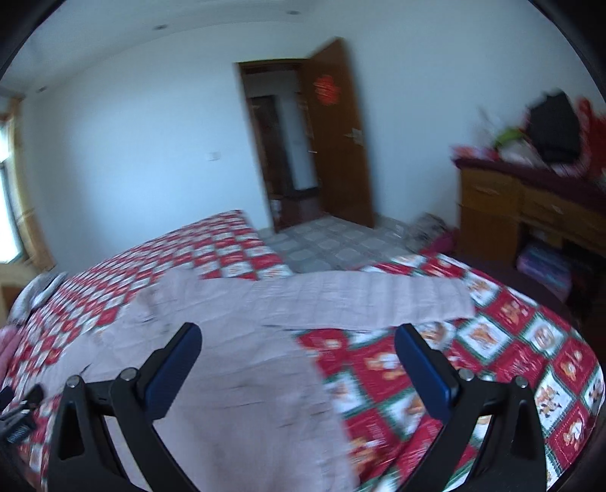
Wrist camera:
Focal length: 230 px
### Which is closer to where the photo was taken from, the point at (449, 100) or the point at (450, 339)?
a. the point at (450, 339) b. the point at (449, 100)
a

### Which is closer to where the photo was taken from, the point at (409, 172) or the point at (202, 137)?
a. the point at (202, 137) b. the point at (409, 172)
b

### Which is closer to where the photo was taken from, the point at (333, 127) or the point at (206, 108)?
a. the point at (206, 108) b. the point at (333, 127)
a

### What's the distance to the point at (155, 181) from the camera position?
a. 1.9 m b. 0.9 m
a

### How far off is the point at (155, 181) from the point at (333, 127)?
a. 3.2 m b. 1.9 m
b

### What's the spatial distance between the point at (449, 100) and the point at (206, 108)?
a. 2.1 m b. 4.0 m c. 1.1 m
a

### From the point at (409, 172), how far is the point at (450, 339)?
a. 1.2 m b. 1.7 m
b

